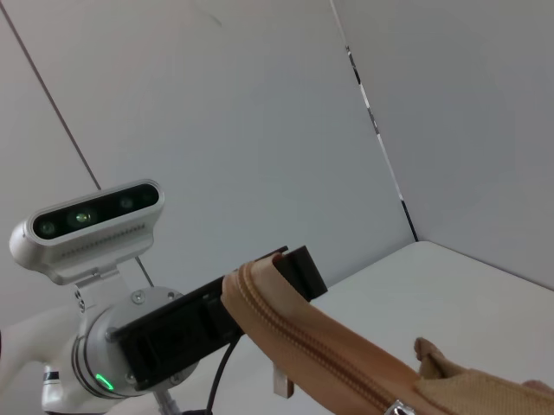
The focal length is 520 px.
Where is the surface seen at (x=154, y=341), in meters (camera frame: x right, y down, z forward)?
(-0.063, 0.065, 0.256)

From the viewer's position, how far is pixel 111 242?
0.337 meters

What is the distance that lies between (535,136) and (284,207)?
385mm

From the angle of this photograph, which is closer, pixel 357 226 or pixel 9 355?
pixel 9 355

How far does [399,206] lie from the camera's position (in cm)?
86.5

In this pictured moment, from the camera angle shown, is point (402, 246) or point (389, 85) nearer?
point (389, 85)

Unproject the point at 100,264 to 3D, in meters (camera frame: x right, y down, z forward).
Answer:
(-0.116, 0.036, 0.336)

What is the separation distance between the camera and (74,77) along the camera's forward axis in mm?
695

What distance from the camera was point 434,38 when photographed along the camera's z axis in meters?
0.611

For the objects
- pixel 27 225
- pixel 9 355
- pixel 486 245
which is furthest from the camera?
pixel 486 245

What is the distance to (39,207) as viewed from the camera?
2.338ft

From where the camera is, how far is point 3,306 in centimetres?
72.2

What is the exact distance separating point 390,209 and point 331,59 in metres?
0.259

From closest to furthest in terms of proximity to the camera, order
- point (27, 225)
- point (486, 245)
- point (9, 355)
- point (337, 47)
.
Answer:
point (27, 225)
point (9, 355)
point (486, 245)
point (337, 47)

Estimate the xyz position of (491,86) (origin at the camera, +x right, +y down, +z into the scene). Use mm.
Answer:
(217, -128, 553)

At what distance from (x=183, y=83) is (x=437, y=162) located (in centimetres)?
36.6

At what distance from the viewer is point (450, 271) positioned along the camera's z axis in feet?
2.348

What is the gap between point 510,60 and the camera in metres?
0.515

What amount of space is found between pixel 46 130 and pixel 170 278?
0.267 m

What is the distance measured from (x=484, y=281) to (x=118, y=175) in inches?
19.95

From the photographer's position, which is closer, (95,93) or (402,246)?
(95,93)

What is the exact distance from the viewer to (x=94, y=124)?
2.339ft

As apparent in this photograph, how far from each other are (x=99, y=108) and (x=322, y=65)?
1.069 feet
